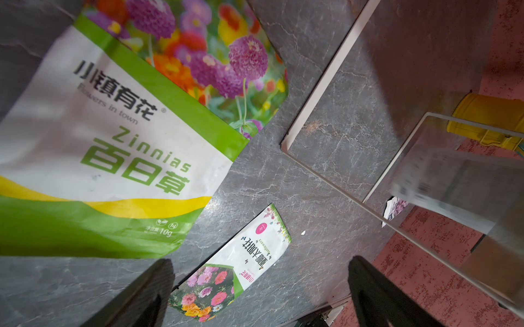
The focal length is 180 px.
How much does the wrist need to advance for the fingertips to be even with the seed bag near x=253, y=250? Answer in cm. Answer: roughly 9.8 centimetres
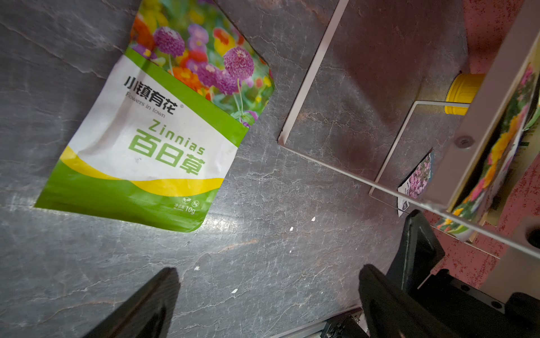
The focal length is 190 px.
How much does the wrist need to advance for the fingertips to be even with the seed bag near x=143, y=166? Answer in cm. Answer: roughly 7.6 centimetres
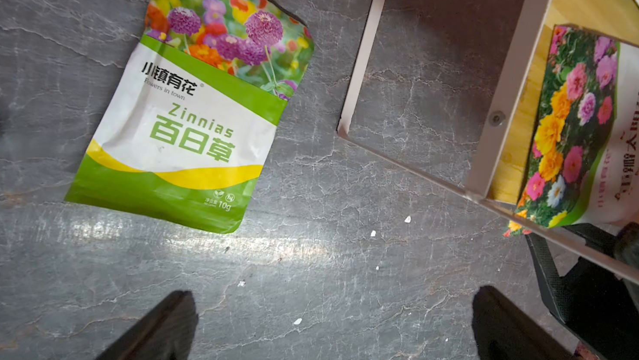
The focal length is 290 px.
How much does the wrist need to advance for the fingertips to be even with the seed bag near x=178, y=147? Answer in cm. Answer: roughly 12.8 centimetres
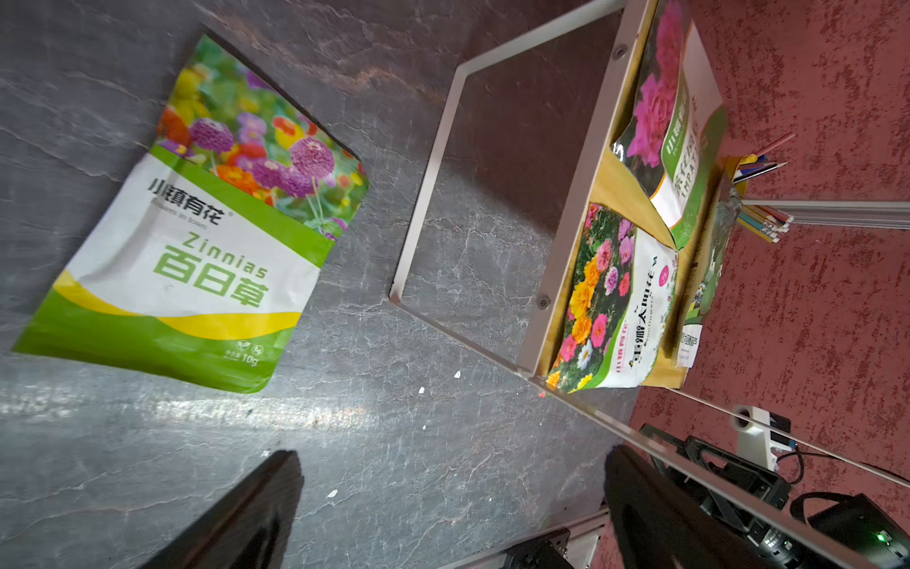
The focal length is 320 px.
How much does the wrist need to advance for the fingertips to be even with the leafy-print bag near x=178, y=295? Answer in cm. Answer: roughly 10.5 centimetres
